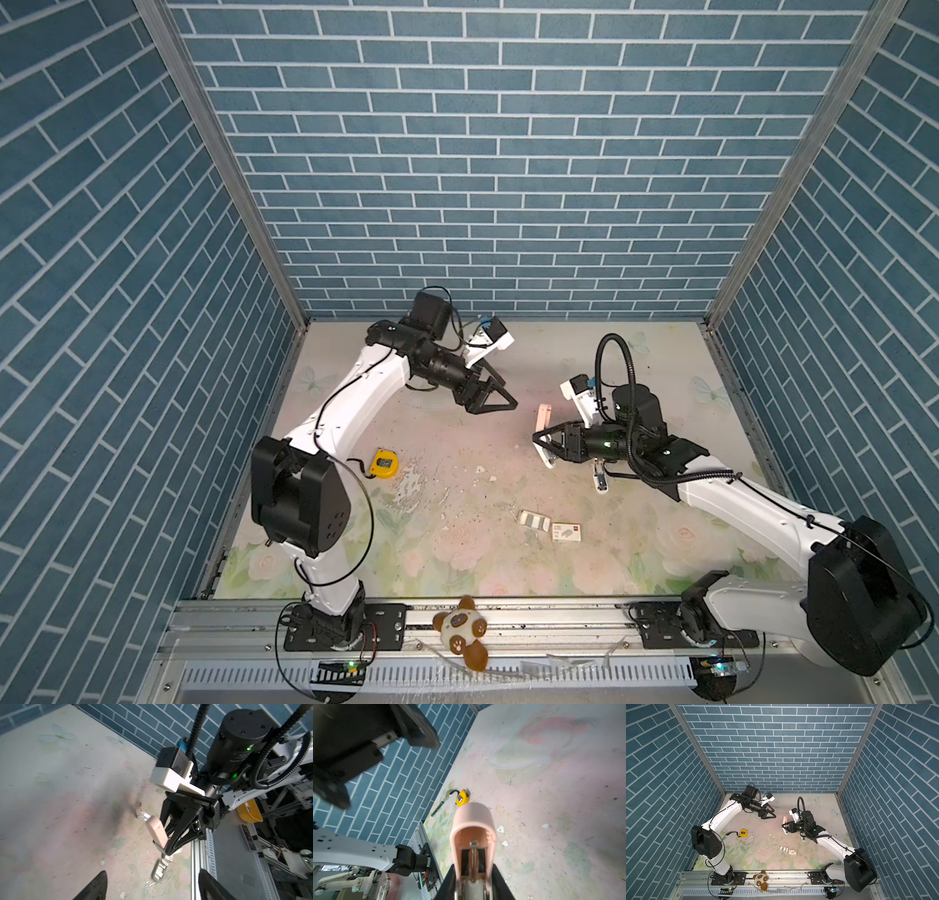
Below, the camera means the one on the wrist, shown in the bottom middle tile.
viewer distance to the yellow tape measure at <461, 800>	42.0 cm
distance from the yellow tape measure at <461, 800> to the fork at <442, 804>	19.0 cm
the spot at <500, 869> to the spot at <563, 727> dist	34.1 cm
range delta the spot at <371, 877> minus the fork at <442, 804>	47.7 cm
depth reading for the spot at <567, 864>	18.1 cm
range to the spot at <427, 857>	46.1 cm
farther target (the spot at <594, 760>, the spot at <563, 727>)	The spot at <563, 727>
sensor-to-spot at <500, 869> distance	25.5 cm
